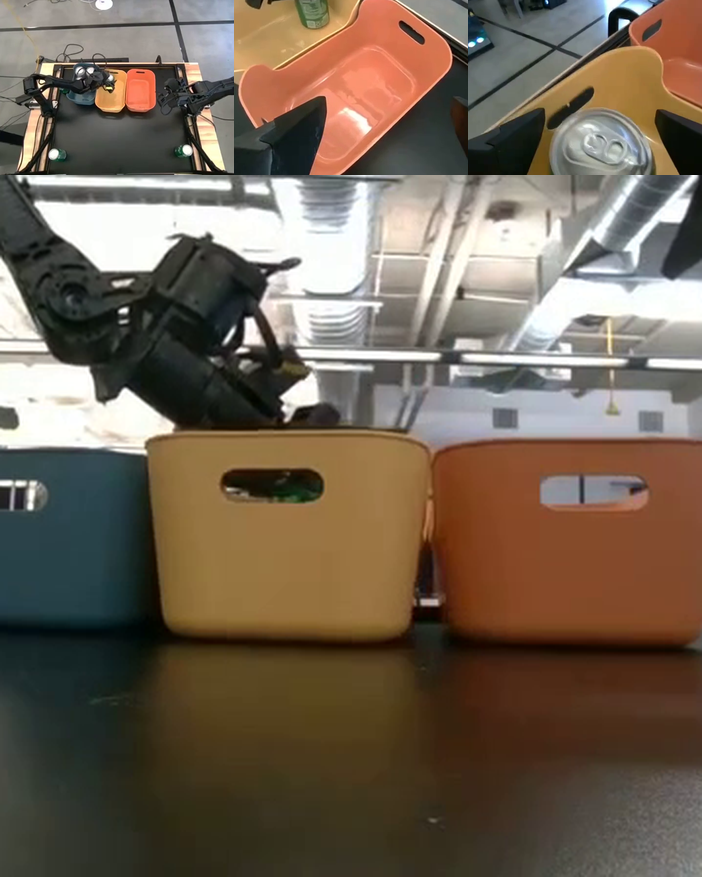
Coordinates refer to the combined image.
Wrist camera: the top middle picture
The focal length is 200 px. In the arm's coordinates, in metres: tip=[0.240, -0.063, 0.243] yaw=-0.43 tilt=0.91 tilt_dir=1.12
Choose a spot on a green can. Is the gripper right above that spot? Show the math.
Green can: at (315, 11)
Where the gripper would land: (371, 162)
Gap right in the image ≈ -0.116 m
Gap up in the image ≈ 0.265 m
Image right, in the arm's axes = (cos(yaw), sin(yaw)) = (cos(-0.43), sin(-0.43)) = (0.909, -0.417)
Image up, in the arm's axes = (-sin(yaw), cos(yaw)) = (0.417, 0.909)
Move = gap right × image right + gap up × image up = -0.116 × (0.909, -0.417) + 0.265 × (0.417, 0.909) = (0.005, 0.289) m
Goal = tip + move = (0.240, -0.063) + (0.005, 0.289) = (0.245, 0.226) m
Distance to move = √(0.005² + 0.289²) = 0.289 m
Lined up (within 0.02 m)? 0.289 ≥ 0.02, so no
